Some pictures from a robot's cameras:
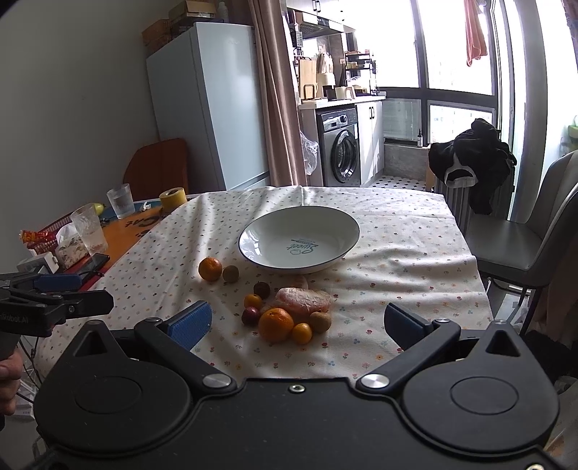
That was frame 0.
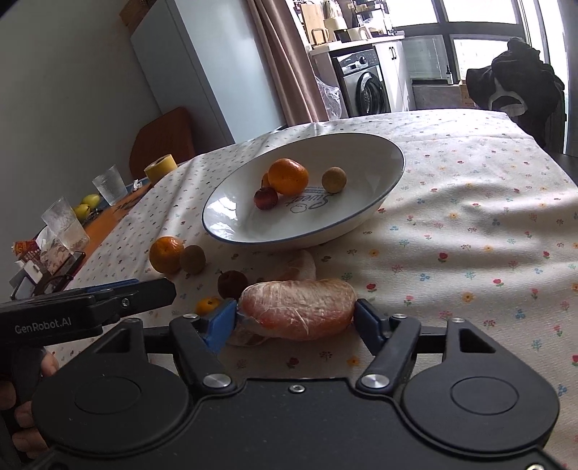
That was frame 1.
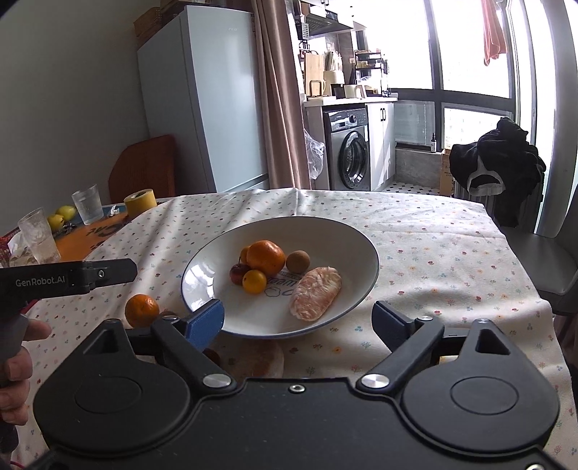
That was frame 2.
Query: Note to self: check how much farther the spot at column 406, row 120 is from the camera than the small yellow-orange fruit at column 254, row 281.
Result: 2210mm.
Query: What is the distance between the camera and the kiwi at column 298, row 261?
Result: 299mm.
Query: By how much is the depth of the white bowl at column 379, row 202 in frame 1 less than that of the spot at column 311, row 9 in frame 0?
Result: 1344mm.
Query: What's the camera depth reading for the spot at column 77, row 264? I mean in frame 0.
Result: 534mm.
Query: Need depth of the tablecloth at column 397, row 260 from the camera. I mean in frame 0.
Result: 413mm.
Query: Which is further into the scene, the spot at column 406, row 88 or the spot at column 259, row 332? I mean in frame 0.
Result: The spot at column 406, row 88.
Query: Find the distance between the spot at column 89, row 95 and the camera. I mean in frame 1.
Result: 897mm.
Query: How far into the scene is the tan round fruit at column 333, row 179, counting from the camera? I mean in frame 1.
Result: 263mm.
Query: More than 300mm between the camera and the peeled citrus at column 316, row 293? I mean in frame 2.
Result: No.
